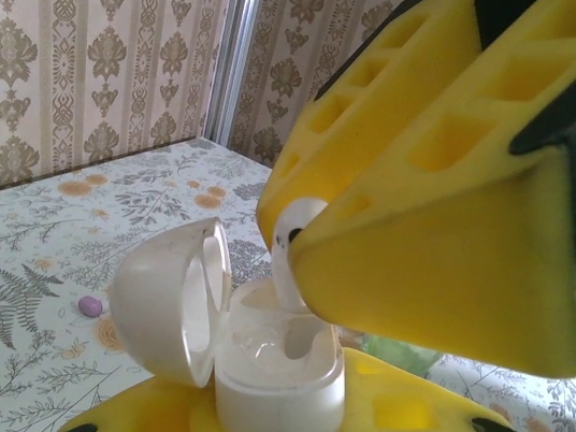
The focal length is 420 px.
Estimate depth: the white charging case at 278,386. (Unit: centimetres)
5.7 cm

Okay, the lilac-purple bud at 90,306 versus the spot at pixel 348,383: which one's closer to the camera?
the spot at pixel 348,383

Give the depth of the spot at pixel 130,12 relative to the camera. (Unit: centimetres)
58.5 cm

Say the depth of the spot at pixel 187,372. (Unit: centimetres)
6.0 cm

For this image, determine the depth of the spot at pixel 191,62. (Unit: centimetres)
74.7 cm

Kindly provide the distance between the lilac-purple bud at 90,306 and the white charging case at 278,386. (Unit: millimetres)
367 mm

